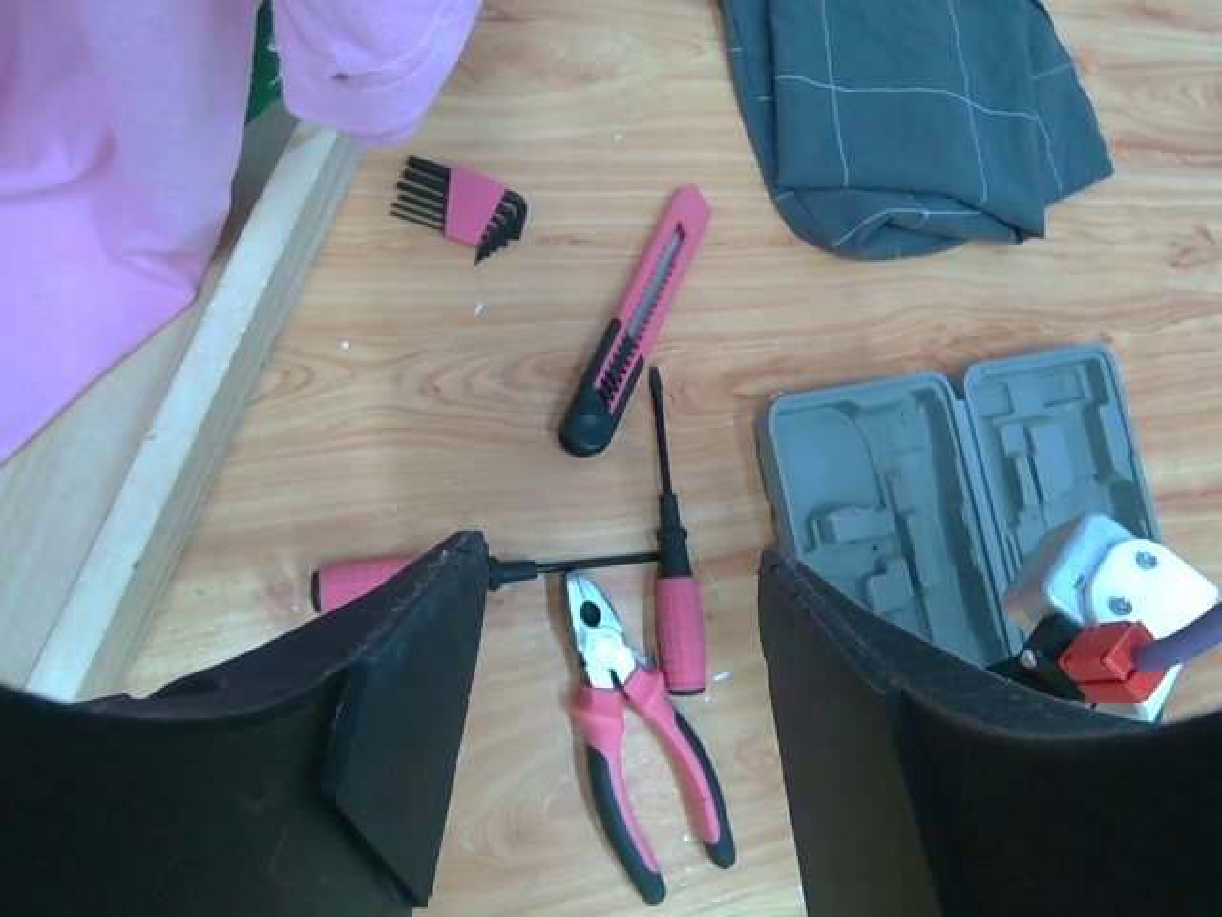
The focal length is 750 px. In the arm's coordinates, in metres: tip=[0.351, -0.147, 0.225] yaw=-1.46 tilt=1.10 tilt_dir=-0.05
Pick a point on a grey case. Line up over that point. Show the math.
Grey case: at (913, 491)
Going straight down, the gripper lands at: (485, 586)
Gap right in the image: about 0.236 m
Gap up in the image: about 0.060 m
Image right, in the arm's axes = (cos(yaw), sin(yaw)) = (cos(-1.46), sin(-1.46)) = (0.111, -0.994)
Image up, in the arm's axes = (-sin(yaw), cos(yaw)) = (0.994, 0.111)
Move = gap right * image right + gap up * image up = 0.236 * (0.111, -0.994) + 0.060 * (0.994, 0.111) = (0.086, -0.228) m
Goal = tip + move = (0.351, -0.147) + (0.086, -0.228) = (0.437, -0.375) m
Length of the move = sqrt(0.086^2 + (-0.228)^2) = 0.244 m
Already lined up (within 0.02 m)? 0.244 >= 0.02, so no
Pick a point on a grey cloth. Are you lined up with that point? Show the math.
Grey cloth: at (919, 125)
Going straight down, the gripper lands at: (485, 586)
Gap right in the image: about 0.227 m
Gap up in the image: about 0.269 m
Image right, in the arm's axes = (cos(yaw), sin(yaw)) = (cos(-1.46), sin(-1.46)) = (0.111, -0.994)
Image up, in the arm's axes = (-sin(yaw), cos(yaw)) = (0.994, 0.111)
Move = gap right * image right + gap up * image up = 0.227 * (0.111, -0.994) + 0.269 * (0.994, 0.111) = (0.293, -0.196) m
Goal = tip + move = (0.351, -0.147) + (0.293, -0.196) = (0.644, -0.343) m
Length of the move = sqrt(0.293^2 + (-0.196)^2) = 0.353 m
Lined up (within 0.02 m)? 0.353 >= 0.02, so no
